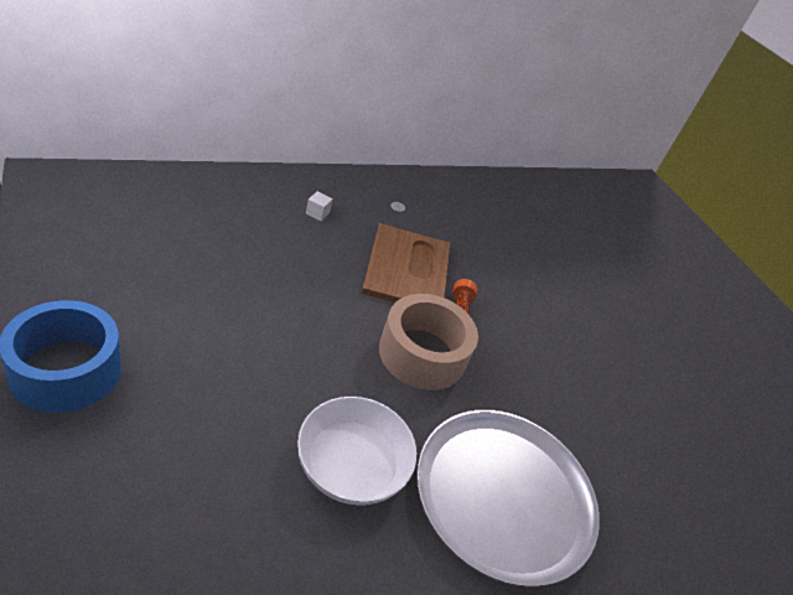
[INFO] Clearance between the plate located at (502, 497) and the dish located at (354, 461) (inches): 0.3
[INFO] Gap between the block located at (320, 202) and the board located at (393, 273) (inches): 2.8
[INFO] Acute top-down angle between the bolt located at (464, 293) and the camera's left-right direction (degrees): 79
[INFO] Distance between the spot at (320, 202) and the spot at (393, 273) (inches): 5.8
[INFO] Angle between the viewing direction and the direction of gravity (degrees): 48
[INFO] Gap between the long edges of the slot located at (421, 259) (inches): 1.2
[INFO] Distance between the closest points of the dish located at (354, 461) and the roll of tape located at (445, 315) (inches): 2.5
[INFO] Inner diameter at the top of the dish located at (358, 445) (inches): 4.3
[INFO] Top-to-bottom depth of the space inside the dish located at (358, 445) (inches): 1.0
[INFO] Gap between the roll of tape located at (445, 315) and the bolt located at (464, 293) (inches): 0.5
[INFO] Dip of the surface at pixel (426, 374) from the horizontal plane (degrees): 90
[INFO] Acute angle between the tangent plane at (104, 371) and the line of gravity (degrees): 1
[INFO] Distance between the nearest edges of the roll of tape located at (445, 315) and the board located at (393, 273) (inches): 0.8
